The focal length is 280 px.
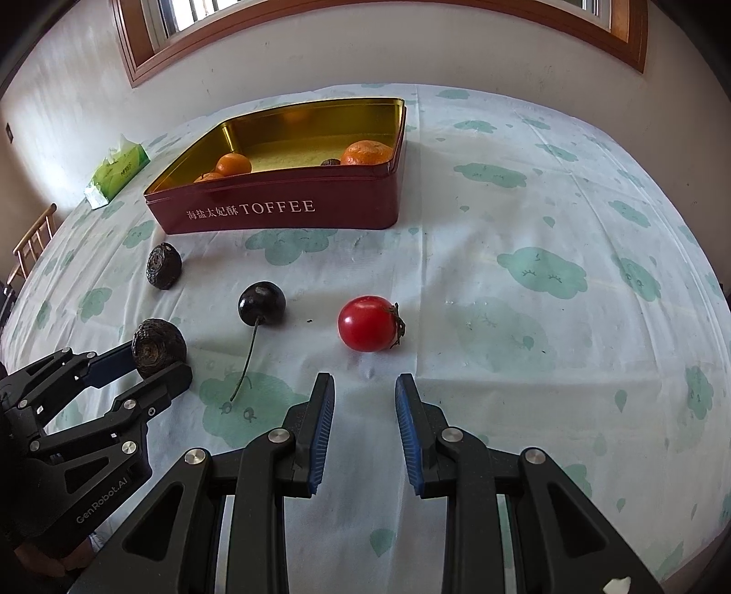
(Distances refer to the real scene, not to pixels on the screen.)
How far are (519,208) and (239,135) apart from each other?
0.347 m

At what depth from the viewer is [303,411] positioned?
9.3cm

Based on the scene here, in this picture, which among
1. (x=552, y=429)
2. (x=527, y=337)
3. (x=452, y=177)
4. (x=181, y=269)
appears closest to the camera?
(x=552, y=429)

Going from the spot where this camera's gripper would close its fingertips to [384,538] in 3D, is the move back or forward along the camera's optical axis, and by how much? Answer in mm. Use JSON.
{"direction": "back", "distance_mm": 36}

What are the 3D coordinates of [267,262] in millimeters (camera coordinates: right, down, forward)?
(-68, -34, 186)

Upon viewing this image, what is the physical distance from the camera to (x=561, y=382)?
0.123m

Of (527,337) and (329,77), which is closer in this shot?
(527,337)

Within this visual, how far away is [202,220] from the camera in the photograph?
0.206 m

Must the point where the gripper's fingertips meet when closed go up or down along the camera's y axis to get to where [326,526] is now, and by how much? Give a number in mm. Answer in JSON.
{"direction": "down", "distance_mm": 60}

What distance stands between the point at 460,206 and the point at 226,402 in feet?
0.692

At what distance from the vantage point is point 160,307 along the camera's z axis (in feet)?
0.575

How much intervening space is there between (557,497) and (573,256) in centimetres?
18.5

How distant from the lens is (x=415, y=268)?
171 mm

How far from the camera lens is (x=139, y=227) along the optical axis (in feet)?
0.819

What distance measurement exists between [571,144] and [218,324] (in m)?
0.511

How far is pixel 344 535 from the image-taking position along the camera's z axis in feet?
0.311

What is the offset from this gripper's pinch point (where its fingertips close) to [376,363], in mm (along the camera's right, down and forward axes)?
(5, -10, 11)

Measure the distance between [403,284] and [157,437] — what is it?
0.584 ft

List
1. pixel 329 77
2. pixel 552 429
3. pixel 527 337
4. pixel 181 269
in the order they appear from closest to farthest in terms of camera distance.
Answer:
pixel 552 429 < pixel 527 337 < pixel 181 269 < pixel 329 77

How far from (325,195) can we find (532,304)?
0.490 ft

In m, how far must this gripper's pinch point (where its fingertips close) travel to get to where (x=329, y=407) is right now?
0.026

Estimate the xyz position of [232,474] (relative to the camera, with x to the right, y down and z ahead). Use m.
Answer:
(-0.038, 0.047, 0.065)

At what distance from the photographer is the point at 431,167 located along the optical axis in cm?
23.8

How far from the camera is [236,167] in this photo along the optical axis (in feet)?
0.767

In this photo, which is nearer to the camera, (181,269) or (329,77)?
(181,269)

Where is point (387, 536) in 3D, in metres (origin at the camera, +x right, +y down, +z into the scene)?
(0.010, 0.098, 0.093)

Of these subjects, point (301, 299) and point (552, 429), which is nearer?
point (552, 429)
